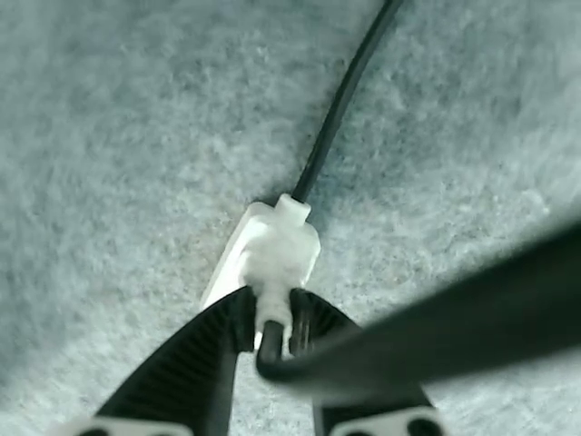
Seen from the camera, pixel (506, 248) lies at a depth of 11.2 cm.
Pixel (496, 103) and pixel (22, 26) are 11.3 cm apart.
Relative to the camera, pixel (273, 63) sits at a depth of 9.5 cm.
The estimated depth of pixel (496, 103) from the camera is 9.6 cm.
A string stretched from pixel (529, 44) to pixel (273, 63) would measure 5.7 cm.
Relative to the camera, pixel (529, 44) sits at a depth of 8.9 cm.
